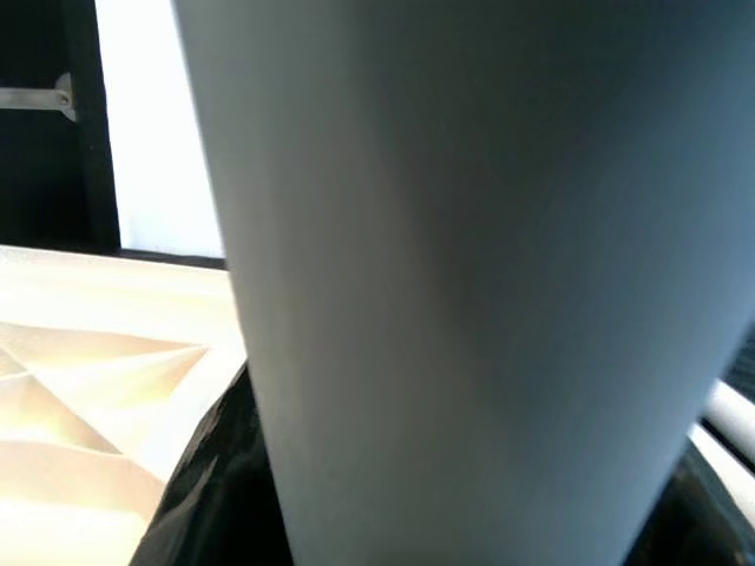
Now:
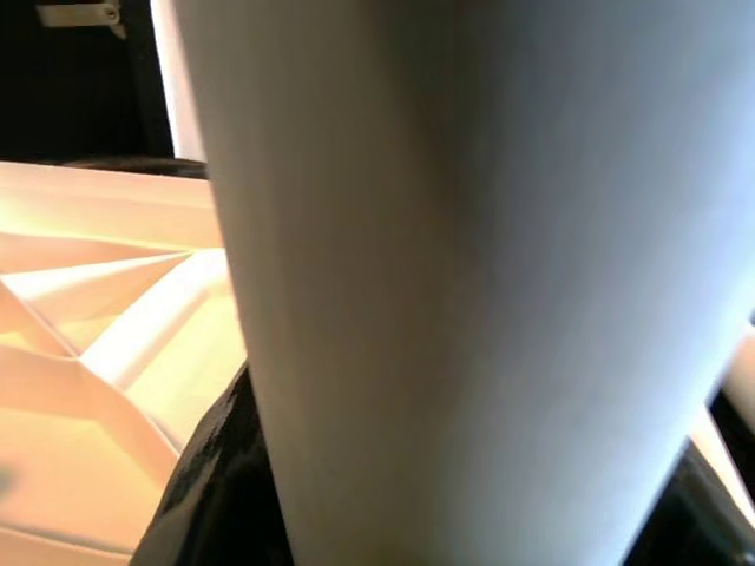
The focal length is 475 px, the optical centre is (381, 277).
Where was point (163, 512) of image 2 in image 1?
on the gripper
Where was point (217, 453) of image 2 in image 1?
on the gripper
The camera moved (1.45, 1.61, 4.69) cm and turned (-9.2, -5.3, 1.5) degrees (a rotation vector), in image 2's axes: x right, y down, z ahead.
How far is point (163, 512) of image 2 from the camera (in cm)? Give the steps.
Match in image 1: it moves with the camera, so can't triangulate
Depth ≈ 5.8 cm
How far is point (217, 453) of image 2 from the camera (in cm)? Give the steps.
Match in image 1: it moves with the camera, so can't triangulate
Depth ≈ 6.0 cm
